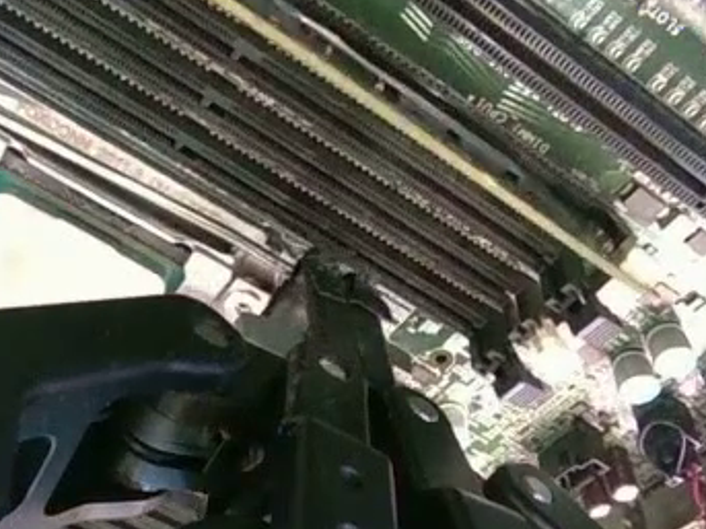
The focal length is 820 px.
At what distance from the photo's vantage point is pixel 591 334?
0.153 m

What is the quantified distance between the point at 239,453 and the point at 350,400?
0.056 ft

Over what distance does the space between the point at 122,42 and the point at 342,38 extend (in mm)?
37

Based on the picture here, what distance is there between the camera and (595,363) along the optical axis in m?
0.180

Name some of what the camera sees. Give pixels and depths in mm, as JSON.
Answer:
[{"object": "socket", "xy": [9, 223], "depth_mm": 154}]

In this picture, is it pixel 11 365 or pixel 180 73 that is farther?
pixel 180 73

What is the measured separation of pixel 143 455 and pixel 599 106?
0.299 feet

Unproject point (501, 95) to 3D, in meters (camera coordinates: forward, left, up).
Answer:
(0.146, -0.025, 0.028)

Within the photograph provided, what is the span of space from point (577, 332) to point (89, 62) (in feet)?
0.326

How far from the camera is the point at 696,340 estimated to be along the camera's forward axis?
6.95 inches

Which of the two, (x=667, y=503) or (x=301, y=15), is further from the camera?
(x=667, y=503)

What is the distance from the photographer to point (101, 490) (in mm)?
100

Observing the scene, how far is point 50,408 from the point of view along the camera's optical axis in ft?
0.276

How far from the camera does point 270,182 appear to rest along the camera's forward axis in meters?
0.155

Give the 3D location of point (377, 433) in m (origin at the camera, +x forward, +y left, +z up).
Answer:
(0.118, -0.004, -0.024)

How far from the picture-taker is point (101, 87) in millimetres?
144

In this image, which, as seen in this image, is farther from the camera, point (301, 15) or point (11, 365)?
point (301, 15)

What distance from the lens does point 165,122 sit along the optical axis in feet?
0.481
